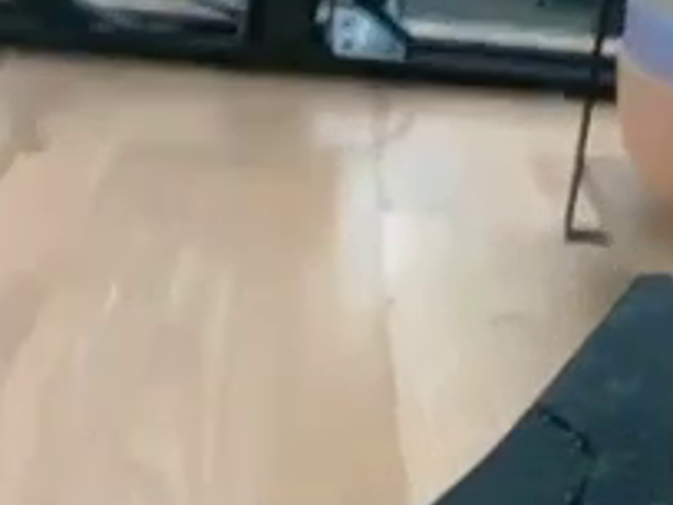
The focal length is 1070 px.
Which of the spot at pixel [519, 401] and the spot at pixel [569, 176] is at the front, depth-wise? That would be the spot at pixel [519, 401].
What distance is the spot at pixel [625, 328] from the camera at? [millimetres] Estimated at 89 mm.
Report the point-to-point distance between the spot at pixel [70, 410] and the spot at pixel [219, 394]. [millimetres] Around 50 mm, point to point.
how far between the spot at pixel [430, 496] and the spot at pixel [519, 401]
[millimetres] Looks like 67 mm.
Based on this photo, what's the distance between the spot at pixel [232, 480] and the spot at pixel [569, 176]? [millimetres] Approximately 333 mm.
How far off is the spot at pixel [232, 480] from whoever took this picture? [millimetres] Approximately 372 mm.
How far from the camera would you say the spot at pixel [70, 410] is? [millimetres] Roughly 402 mm.
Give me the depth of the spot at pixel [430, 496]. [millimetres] It's about 366 mm away.
